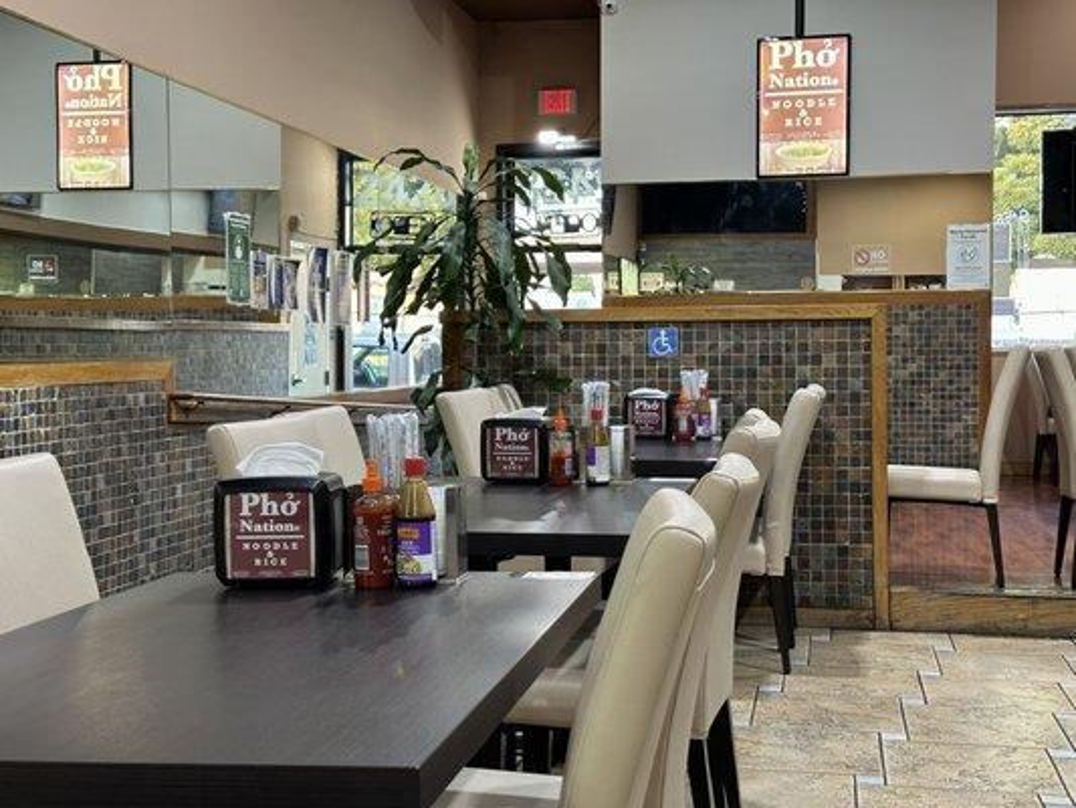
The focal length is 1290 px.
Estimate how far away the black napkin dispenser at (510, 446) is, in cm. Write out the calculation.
Edge pixels: (480, 452), (549, 452)
Actual size ≈ 17.5 cm
Size in the image = 549 - 480 = 69 px
Distance = focal length × actual size / size in the image = 1290 × 17.5 / 69 = 327.2 cm
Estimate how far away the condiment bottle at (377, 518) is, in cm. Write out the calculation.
Edge pixels: (374, 461), (374, 590)
Actual size ≈ 19.1 cm
Size in the image = 590 - 461 = 129 px
Distance = focal length × actual size / size in the image = 1290 × 19.1 / 129 = 191.0 cm
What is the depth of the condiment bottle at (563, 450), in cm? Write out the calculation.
Edge pixels: (562, 404), (561, 486)
Actual size ≈ 20.6 cm
Size in the image = √((562 - 561)² + (486 - 404)²) = 82 px
Distance = focal length × actual size / size in the image = 1290 × 20.6 / 82 = 324.1 cm
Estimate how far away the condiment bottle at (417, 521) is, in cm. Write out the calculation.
Edge pixels: (417, 456), (417, 586)
Actual size ≈ 19.3 cm
Size in the image = 586 - 456 = 130 px
Distance = focal length × actual size / size in the image = 1290 × 19.3 / 130 = 191.5 cm
